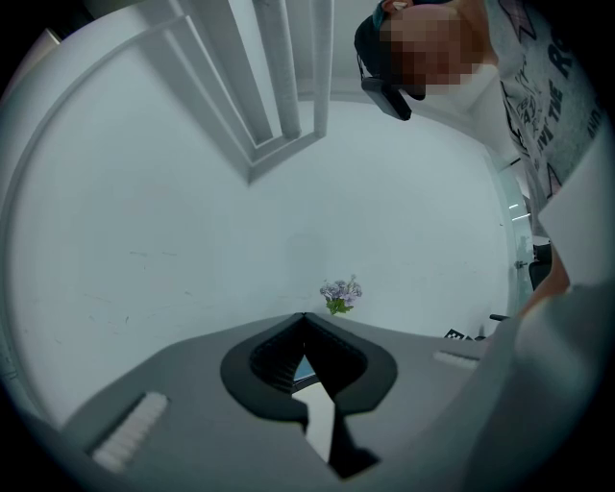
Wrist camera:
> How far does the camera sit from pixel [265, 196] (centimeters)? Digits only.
90.0
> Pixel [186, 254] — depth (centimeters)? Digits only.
44.7
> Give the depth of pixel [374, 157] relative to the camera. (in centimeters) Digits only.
89.0
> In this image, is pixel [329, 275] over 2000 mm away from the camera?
No.
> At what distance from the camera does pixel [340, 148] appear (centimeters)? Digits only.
91.6
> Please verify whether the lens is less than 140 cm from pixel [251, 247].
Yes.
